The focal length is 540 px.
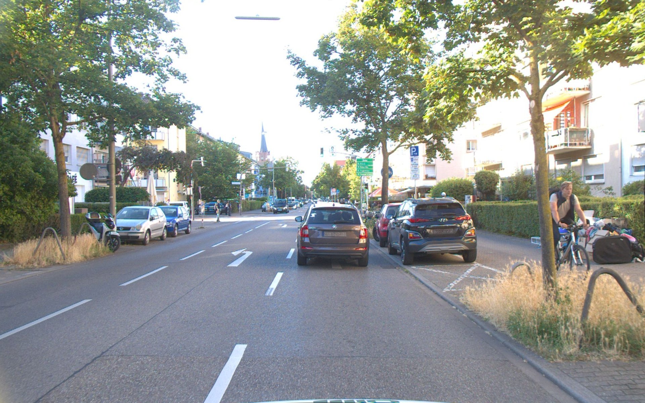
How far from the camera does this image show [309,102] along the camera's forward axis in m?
23.7

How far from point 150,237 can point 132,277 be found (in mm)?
11221

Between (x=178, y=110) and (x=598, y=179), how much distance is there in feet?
71.0

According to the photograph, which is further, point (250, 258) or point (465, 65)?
point (250, 258)

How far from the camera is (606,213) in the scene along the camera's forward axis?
13411 mm

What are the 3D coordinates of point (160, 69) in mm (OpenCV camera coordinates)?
(-5325, -3919, 17233)

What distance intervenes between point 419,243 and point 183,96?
9001 mm

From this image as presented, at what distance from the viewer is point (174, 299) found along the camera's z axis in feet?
28.0

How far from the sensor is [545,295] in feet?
22.7

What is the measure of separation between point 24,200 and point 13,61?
1026 cm

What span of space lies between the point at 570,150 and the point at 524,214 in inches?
581

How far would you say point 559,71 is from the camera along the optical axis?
6870 millimetres

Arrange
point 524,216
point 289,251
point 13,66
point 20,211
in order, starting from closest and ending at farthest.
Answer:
point 13,66, point 289,251, point 524,216, point 20,211

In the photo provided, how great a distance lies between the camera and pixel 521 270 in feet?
26.8

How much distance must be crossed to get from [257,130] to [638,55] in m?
53.8

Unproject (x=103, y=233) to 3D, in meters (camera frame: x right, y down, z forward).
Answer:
(-7.61, 1.14, 18.42)

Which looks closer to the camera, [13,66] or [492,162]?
[13,66]

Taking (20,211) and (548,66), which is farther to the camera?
(20,211)

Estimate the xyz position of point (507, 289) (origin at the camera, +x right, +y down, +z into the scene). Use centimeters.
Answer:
(232, 113, 700)

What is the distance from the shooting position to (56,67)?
39.6ft

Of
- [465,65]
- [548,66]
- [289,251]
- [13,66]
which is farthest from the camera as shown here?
[289,251]

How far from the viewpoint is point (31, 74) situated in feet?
41.7

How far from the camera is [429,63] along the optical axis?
8.33 m
